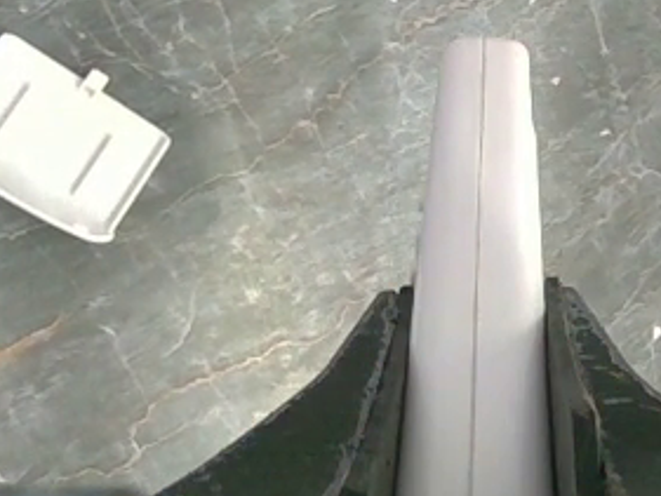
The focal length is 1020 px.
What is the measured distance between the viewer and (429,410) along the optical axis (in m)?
0.109

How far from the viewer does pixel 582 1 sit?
0.328 m

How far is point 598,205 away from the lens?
33.5 centimetres

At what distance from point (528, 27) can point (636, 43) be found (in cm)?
4.5

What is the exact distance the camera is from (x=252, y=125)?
29.0 cm

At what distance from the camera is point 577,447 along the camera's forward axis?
0.297 feet

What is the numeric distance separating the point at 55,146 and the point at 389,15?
0.103m

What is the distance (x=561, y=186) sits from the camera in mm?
329

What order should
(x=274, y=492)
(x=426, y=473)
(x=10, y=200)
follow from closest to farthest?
(x=274, y=492) < (x=426, y=473) < (x=10, y=200)

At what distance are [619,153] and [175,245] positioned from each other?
6.02 inches

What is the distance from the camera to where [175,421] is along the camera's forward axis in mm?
288

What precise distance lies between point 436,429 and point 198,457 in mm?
193

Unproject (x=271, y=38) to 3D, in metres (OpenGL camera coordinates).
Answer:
(-0.016, 0.060, -0.290)

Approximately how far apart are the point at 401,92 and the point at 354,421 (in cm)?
21.7

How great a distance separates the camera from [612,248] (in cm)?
33.8

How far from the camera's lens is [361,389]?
0.353 ft

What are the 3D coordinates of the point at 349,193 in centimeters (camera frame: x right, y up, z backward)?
(0.7, 1.6, -30.2)

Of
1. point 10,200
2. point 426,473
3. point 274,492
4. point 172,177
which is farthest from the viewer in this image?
point 172,177

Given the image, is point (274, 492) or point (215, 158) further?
point (215, 158)

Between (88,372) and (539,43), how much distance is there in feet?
0.554

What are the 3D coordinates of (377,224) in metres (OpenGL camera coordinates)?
(0.015, 0.007, -0.306)

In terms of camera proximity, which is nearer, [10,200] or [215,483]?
[215,483]
